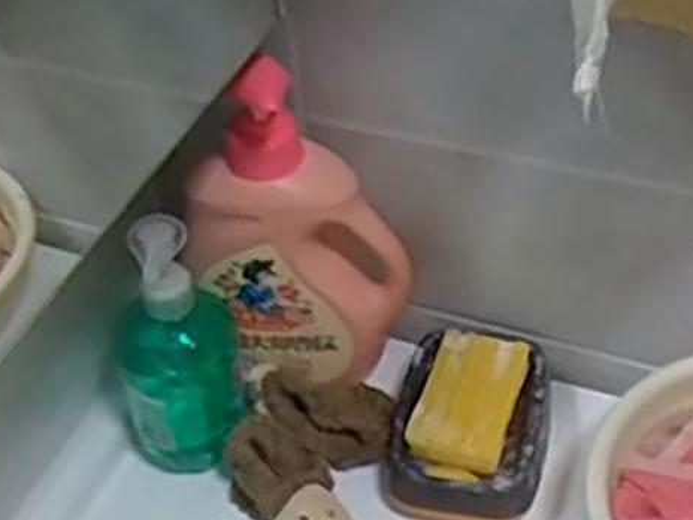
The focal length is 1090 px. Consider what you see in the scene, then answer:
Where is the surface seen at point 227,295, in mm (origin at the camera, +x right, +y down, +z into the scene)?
(-75, 22, 681)

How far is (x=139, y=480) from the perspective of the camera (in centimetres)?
69.0

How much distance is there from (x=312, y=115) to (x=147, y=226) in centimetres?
13.9

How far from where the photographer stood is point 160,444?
26.91 inches

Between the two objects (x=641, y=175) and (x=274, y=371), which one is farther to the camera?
(x=274, y=371)

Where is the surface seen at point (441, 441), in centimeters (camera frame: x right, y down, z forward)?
(5.7, 11.0, 65.8)

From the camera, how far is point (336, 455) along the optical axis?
695 mm

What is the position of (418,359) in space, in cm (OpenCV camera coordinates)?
(4.7, 6.5, 71.4)

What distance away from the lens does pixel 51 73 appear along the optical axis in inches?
28.81

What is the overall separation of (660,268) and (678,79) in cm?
13.5

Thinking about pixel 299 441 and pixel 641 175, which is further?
pixel 299 441

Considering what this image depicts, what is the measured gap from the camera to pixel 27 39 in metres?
0.714

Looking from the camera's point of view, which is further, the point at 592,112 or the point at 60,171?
the point at 60,171

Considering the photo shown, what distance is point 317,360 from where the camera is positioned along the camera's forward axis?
715 millimetres

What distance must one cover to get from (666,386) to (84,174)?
0.430 metres

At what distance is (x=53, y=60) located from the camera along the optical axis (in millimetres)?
721

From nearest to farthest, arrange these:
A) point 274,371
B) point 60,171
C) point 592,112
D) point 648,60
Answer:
point 592,112, point 648,60, point 274,371, point 60,171

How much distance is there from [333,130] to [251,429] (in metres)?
0.194

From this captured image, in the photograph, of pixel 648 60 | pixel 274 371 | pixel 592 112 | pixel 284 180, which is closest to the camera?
pixel 592 112

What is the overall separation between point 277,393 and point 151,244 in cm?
15.8

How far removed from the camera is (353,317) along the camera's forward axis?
2.278 feet

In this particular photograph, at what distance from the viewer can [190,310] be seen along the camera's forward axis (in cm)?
63.8

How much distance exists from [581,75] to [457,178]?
0.234 m
